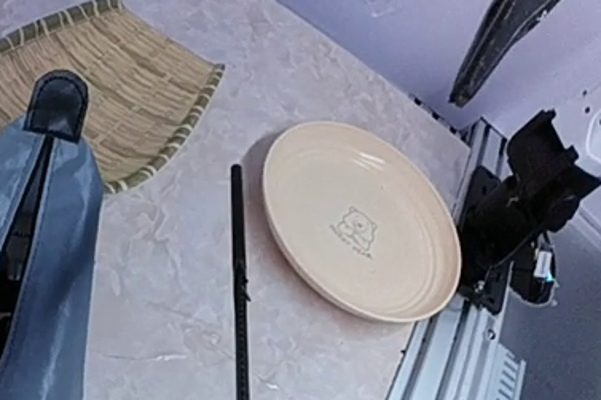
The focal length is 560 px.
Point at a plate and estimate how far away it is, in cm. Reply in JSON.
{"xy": [359, 220], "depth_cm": 48.7}
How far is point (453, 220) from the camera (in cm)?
55.3
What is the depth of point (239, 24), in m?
0.591
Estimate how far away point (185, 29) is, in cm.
54.9
